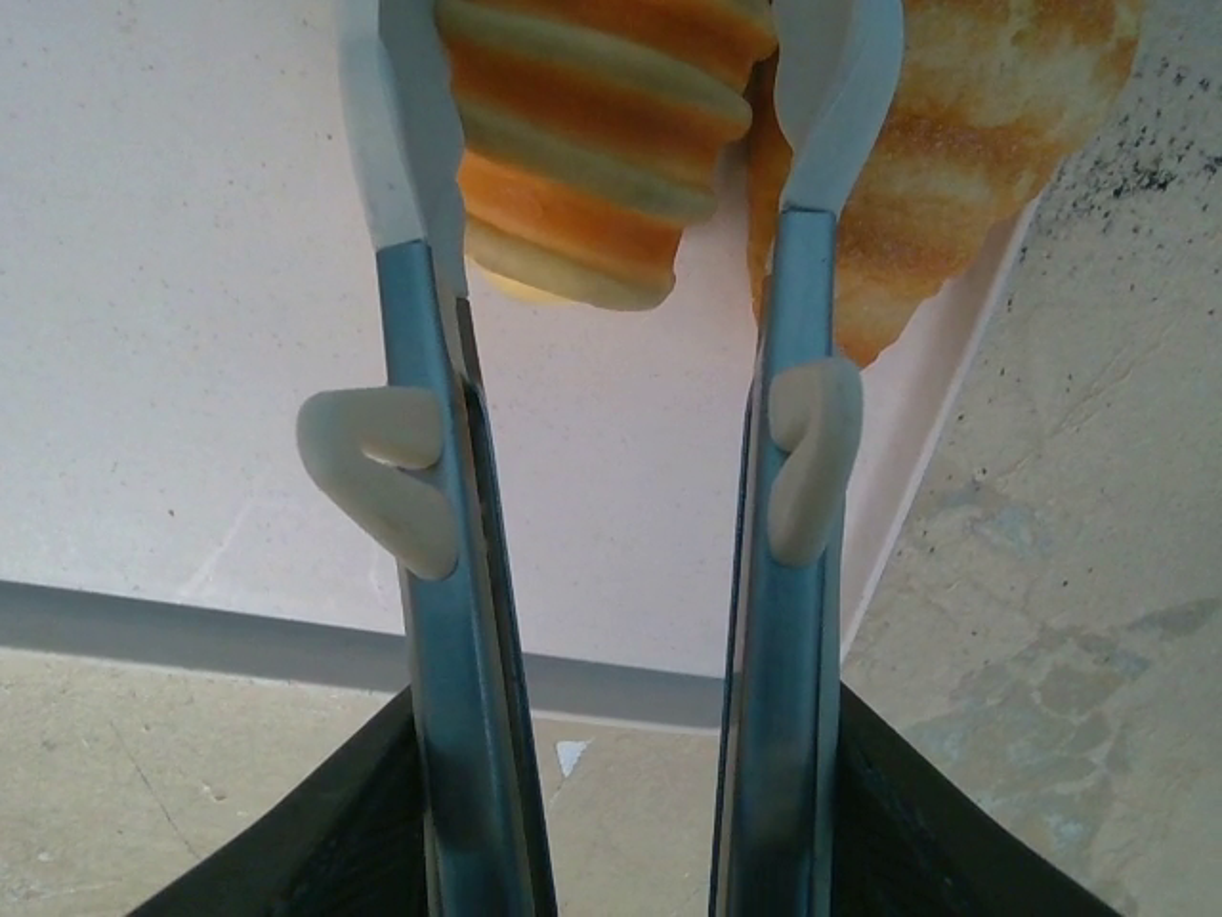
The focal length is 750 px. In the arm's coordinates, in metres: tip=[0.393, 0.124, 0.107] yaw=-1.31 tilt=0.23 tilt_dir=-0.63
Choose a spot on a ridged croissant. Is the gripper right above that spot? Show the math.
Ridged croissant: pixel (592, 134)
Where the gripper would land: (554, 458)
Gap right in the picture ≈ 0.005 m
Gap up in the picture ≈ 0.071 m
Picture right, in the arm's axes = (cos(yaw), sin(yaw)) = (cos(-1.31), sin(-1.31)) = (0.258, -0.966)
Picture up, in the arm's axes = (-sin(yaw), cos(yaw)) = (0.966, 0.258)
Move = gap right × picture right + gap up × picture up = 0.005 × (0.258, -0.966) + 0.071 × (0.966, 0.258) = (0.070, 0.013) m
New position = tip + move = (0.393, 0.124) + (0.070, 0.013) = (0.463, 0.137) m
Length of the move = √(0.070² + 0.013²) = 0.071 m
Lined up (within 0.02 m)? 0.071 ≥ 0.02, so no
